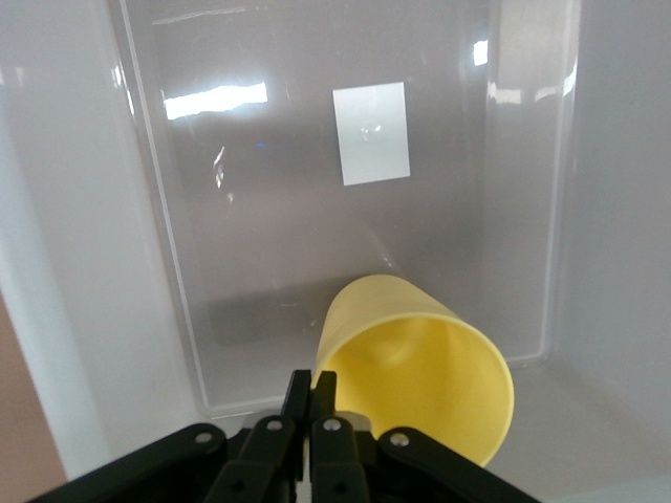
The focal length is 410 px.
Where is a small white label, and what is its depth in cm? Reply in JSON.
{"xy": [371, 110], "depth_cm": 19.8}
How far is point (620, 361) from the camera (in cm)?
20.9
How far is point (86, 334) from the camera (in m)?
0.187
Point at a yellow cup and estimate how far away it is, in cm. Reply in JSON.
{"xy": [413, 366], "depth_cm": 21.8}
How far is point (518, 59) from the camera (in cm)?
20.4
